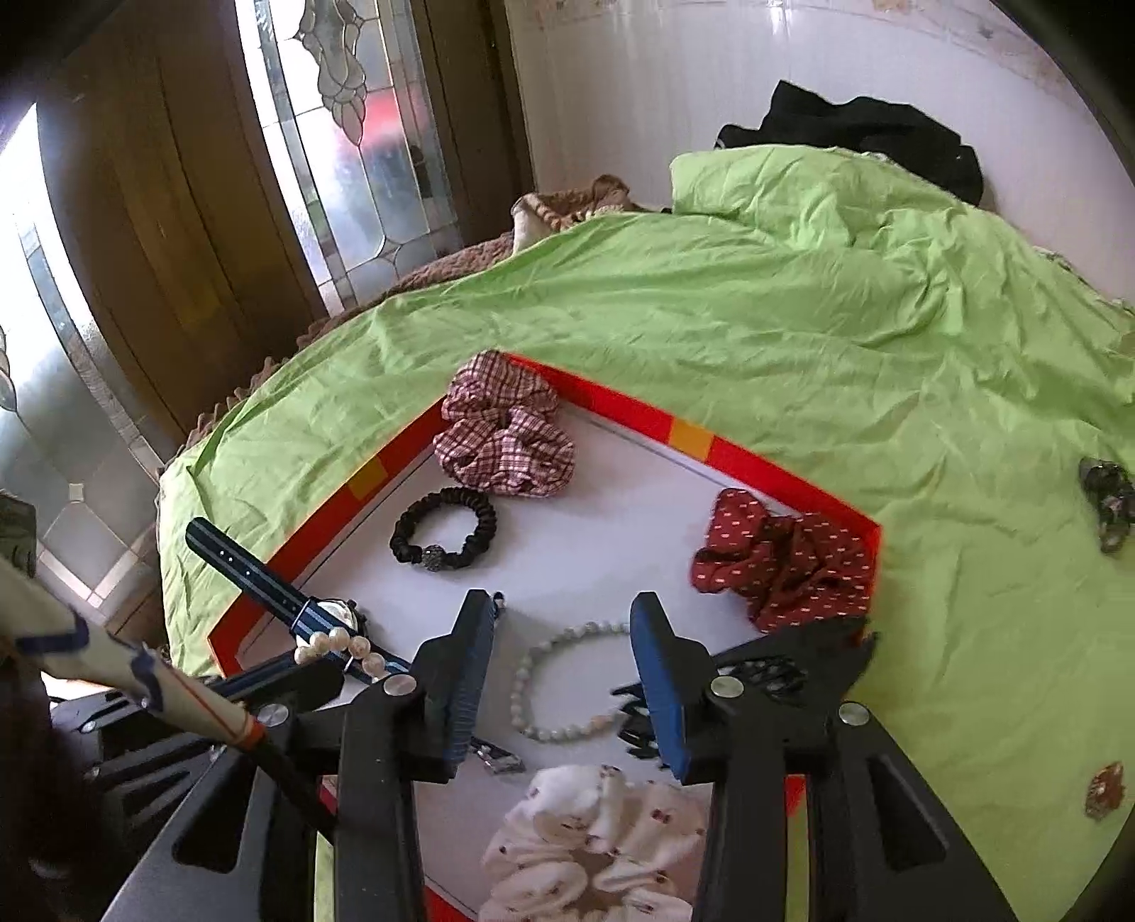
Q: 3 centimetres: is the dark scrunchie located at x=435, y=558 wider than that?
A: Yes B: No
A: A
